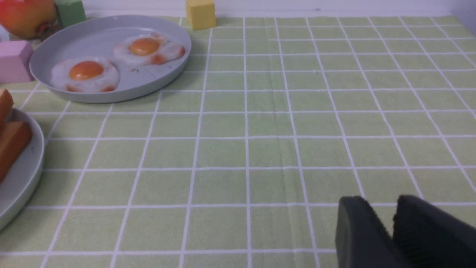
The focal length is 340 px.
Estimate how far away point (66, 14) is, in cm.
47.3
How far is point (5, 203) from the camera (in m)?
0.268
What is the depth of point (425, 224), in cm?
9.1
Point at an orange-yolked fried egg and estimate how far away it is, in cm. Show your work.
Location: (86, 75)
Edge pixels: (51, 74), (119, 74)
Size in pixels = 119 − 51 = 68 px
Real size ≈ 7.7 cm
Depth = focal length × real size ÷ size in pixels = 340 × 7.7 ÷ 68 = 38.5 cm
